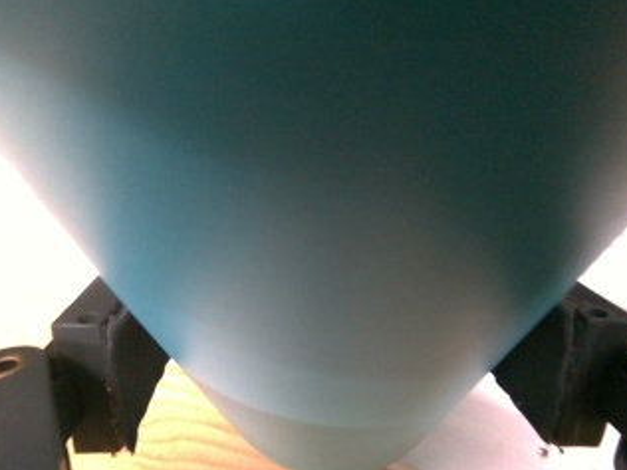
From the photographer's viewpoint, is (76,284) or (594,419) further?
(76,284)

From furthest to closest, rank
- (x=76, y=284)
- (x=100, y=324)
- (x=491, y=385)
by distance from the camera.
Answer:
(x=76, y=284), (x=491, y=385), (x=100, y=324)

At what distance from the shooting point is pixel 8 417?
5.2cm

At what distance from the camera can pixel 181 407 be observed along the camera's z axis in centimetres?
15.5

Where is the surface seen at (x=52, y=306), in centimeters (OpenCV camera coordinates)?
(-11.5, 3.2, 18.2)

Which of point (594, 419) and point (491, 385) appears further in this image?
point (491, 385)

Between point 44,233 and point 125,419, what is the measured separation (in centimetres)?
17.9

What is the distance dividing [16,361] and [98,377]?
1.2 centimetres

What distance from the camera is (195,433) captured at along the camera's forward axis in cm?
14.9

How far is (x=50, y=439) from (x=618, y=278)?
224 millimetres

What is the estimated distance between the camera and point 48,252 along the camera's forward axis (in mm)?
203

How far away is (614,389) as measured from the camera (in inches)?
2.84

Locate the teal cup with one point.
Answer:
(310, 195)

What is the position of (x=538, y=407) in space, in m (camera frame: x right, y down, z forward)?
(0.041, 0.031, 0.081)

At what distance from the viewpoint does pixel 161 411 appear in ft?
0.504

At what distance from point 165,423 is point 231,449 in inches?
1.01

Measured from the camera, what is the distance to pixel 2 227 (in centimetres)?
21.3

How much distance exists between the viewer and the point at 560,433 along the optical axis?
0.077 meters
